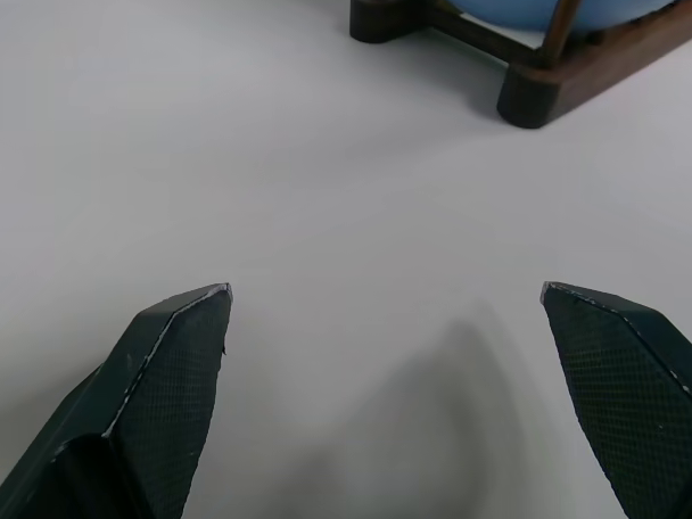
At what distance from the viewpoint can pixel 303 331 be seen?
0.113 metres

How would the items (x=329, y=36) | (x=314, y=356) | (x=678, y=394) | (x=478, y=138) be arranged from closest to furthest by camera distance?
(x=678, y=394) < (x=314, y=356) < (x=478, y=138) < (x=329, y=36)

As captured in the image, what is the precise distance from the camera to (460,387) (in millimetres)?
107

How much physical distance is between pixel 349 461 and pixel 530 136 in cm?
14.6

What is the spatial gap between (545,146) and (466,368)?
10.8cm

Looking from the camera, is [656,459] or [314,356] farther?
[314,356]

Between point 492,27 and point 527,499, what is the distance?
0.195m

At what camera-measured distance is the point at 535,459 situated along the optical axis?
0.096 m

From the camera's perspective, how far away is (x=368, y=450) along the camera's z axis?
9.7 cm

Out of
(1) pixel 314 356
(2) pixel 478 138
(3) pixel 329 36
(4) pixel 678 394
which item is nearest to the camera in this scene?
(4) pixel 678 394

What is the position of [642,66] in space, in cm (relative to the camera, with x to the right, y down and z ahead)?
(14.6, -9.5, 21.8)

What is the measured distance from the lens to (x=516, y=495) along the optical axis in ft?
0.300

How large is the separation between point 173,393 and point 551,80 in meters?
0.170

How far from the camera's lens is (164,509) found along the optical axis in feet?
0.213

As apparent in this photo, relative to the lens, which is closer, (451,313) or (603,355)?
(603,355)

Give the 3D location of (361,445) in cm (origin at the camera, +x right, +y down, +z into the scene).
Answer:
(0.3, 4.0, 9.7)

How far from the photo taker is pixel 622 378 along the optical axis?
0.073 meters

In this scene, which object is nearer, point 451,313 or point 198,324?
point 198,324

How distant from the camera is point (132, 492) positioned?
5.9cm

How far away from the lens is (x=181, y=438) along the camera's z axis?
0.071m

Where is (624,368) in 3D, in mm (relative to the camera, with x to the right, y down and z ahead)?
(45, 18, 72)

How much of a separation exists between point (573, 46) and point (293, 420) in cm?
18.7
